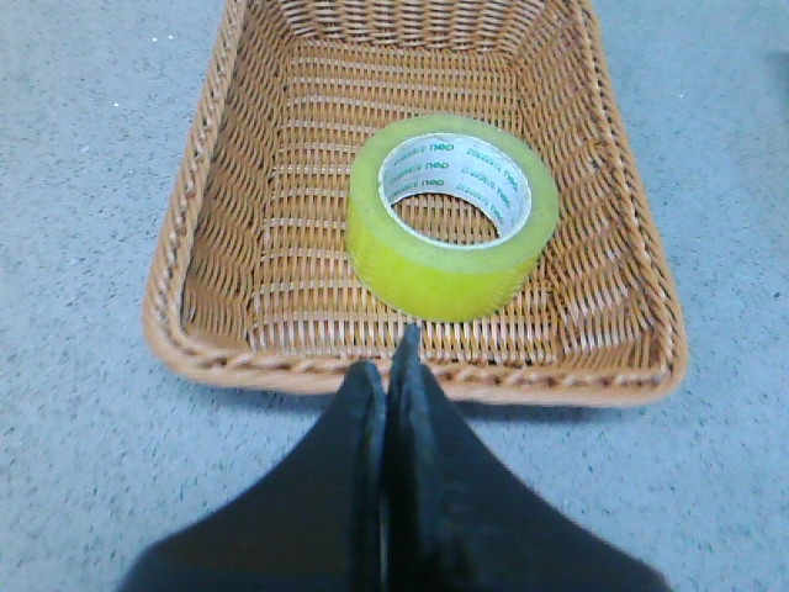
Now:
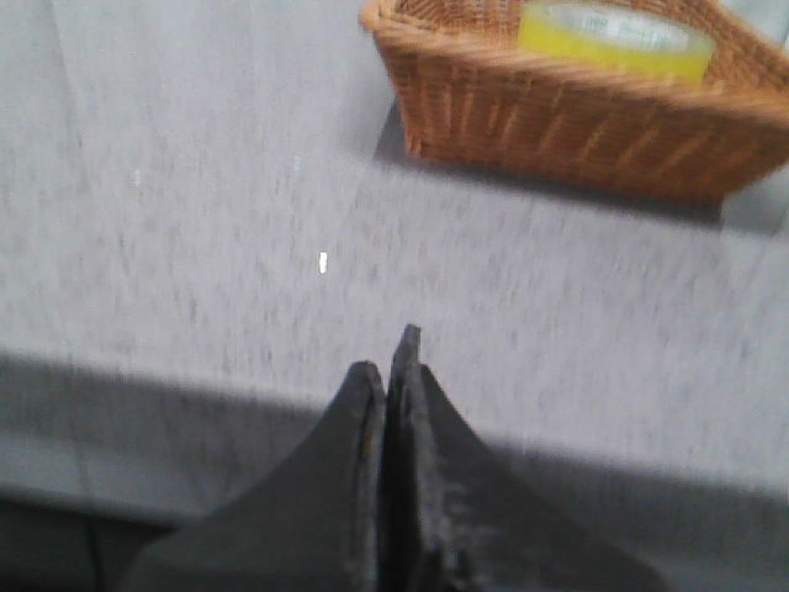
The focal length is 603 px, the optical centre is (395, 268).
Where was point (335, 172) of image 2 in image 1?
[154, 428]
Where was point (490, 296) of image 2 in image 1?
out of view
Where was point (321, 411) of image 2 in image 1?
out of view
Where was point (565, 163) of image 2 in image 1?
hidden
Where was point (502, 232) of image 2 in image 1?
hidden
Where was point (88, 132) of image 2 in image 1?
out of view
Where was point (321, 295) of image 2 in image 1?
out of view
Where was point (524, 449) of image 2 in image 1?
out of view
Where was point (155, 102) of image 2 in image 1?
out of view
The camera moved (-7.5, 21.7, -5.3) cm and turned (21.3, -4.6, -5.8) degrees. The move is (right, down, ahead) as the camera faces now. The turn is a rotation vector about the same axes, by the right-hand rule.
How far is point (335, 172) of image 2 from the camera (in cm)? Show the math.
Match in image 1: (154, 428)
Lens distortion: small
Without the rotation = (154, 428) rotated by (-21.3, 4.6, 5.8) degrees = (141, 668)
Shift in y = 668 - 172 = 496 px
Pixels from centre = 668 - 268 = 400 px
Depth = (focal length * move down - pixels from centre * move ahead) / shift = (603 * 21.7 - 400 * (-5.3)) / 496 = (13085.1 - (-2120)) / 496 = 15205.1 / 496 = 30.7 cm
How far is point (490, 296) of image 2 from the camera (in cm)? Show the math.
Match in image 1: out of view, so can't triangulate
Estimated depth ≈ 23.5 cm
